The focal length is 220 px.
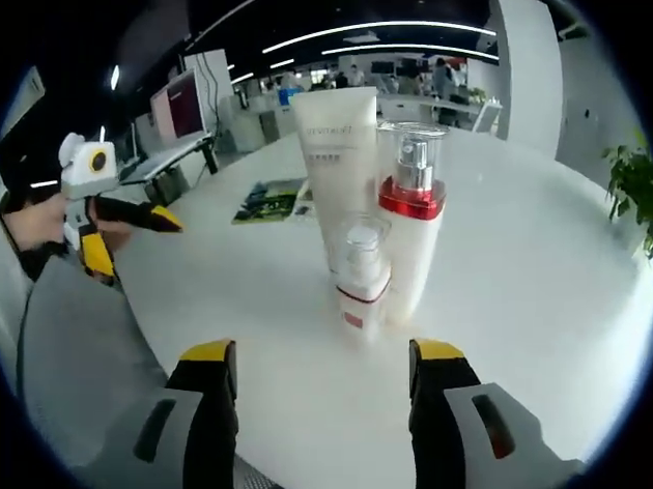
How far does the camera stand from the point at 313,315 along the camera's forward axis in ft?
0.692

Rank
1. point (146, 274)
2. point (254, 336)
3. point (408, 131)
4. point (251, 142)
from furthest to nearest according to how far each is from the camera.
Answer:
point (251, 142)
point (146, 274)
point (254, 336)
point (408, 131)

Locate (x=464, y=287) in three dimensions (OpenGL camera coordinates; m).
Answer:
(0.152, -0.047, -0.204)

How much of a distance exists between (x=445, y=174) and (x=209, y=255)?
0.480m

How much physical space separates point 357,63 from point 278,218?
5.303 meters

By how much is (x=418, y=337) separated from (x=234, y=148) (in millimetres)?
4267

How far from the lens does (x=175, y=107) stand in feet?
1.667

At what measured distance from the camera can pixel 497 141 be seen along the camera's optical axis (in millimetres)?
631

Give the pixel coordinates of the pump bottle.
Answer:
(413, 225)

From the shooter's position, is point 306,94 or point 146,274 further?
point 146,274

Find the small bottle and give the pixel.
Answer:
(363, 283)

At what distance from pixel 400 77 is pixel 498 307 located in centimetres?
486.7

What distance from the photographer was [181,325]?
0.214 m

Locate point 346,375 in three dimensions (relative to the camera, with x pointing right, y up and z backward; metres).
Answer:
(0.017, -0.110, -0.160)

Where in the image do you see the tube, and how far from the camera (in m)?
[337, 173], 0.139 m

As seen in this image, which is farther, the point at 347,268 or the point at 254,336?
the point at 254,336

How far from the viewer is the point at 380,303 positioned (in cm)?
13.2

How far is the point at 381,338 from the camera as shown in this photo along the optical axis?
0.182m

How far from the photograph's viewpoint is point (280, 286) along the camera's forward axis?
0.805 feet

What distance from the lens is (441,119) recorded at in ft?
8.574
